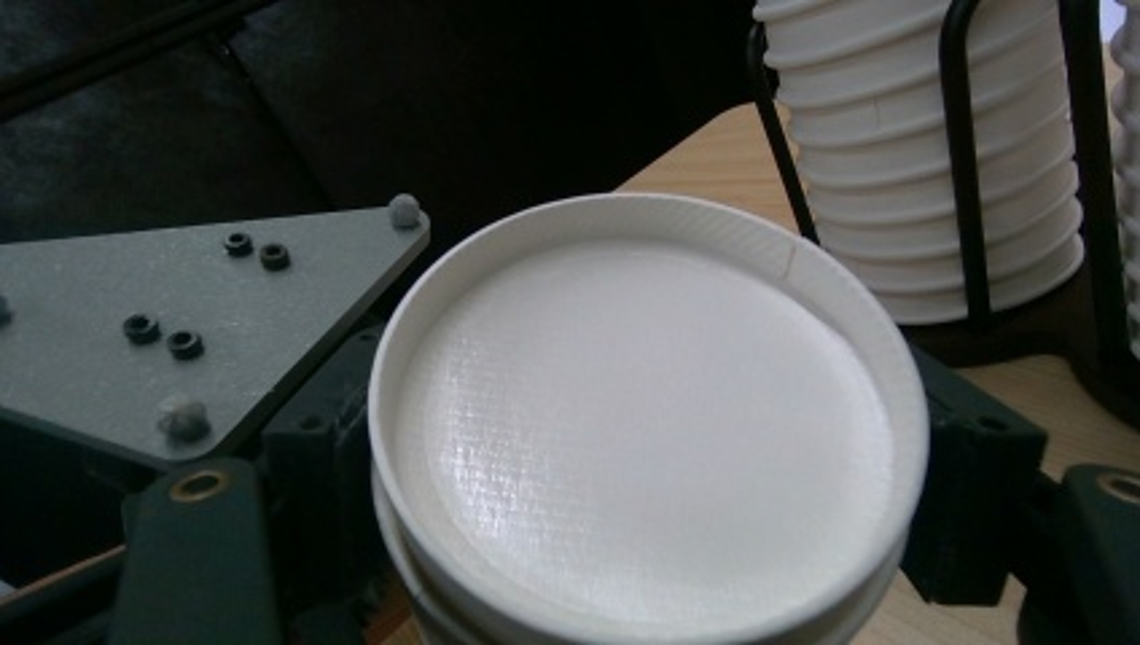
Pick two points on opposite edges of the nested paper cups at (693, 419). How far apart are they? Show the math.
Actual span ≈ 6.2 cm
Endpoints: (369, 419), (926, 419)
Span in the image = 926 - 369 = 557 px
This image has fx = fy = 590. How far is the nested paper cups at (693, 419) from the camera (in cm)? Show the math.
Depth = focal length · actual span / span in the image = 590 · 6.2 / 557 = 6.6 cm
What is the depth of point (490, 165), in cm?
122.8
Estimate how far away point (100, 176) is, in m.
0.927
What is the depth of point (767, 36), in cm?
20.3
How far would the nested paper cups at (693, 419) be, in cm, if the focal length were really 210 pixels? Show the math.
Depth = focal length · actual span / span in the image = 210 · 6.2 / 557 = 2.3 cm
